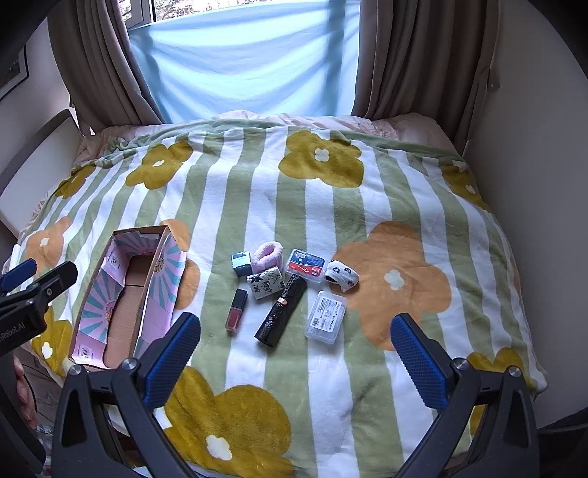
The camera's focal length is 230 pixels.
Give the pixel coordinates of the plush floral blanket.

column 368, row 386

